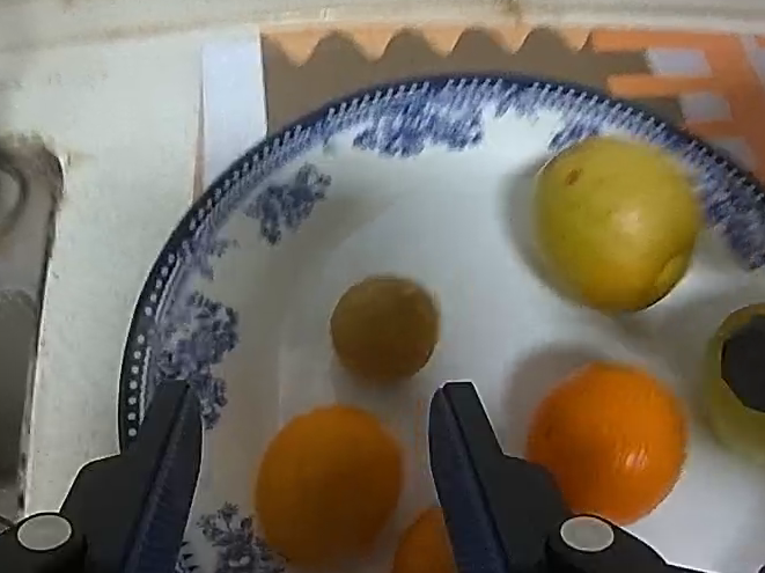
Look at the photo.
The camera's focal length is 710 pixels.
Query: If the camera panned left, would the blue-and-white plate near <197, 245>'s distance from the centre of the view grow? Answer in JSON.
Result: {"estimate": "no"}
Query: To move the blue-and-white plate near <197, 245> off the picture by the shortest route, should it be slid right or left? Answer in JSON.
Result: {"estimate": "left"}
